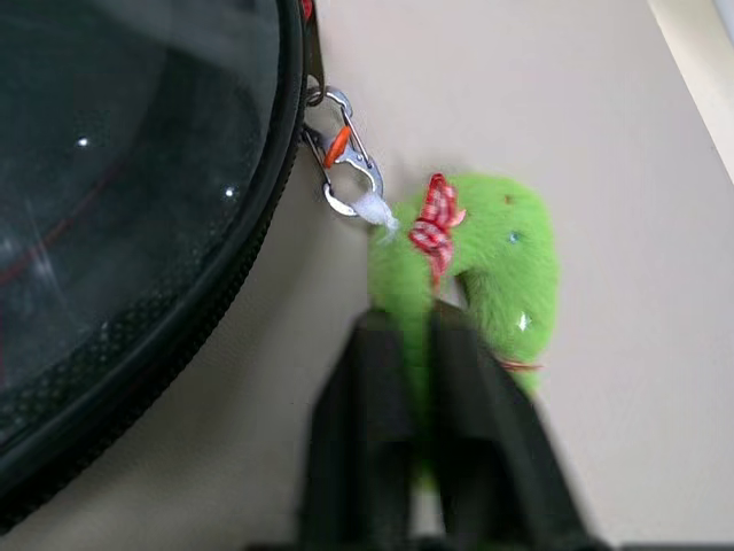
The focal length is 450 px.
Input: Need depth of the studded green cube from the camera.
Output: not in view
